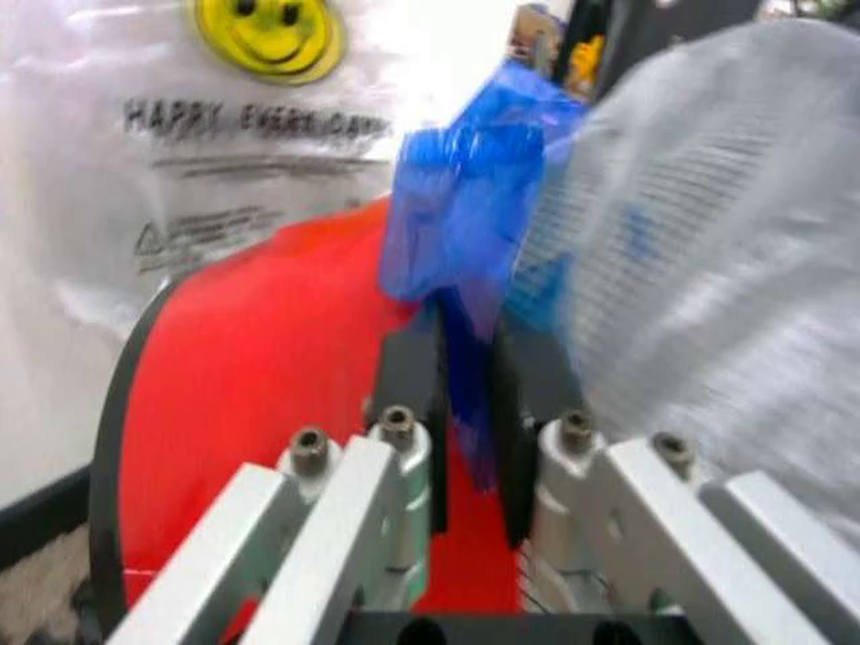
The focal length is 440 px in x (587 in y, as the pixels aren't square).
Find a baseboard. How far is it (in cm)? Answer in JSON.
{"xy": [51, 511], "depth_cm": 39.9}
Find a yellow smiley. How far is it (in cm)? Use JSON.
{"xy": [288, 40], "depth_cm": 34.7}
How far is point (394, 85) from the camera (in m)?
0.42
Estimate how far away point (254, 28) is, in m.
0.33
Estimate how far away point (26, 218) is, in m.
0.26
